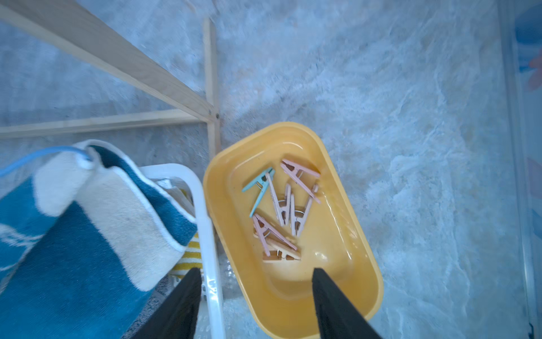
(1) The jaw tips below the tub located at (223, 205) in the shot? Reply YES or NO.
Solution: YES
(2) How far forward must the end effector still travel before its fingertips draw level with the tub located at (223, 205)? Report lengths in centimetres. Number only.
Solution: 16.2
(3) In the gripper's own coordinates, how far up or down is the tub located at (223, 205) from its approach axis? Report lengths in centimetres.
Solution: 7.9 down
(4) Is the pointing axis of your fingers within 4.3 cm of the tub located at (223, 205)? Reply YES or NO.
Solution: NO
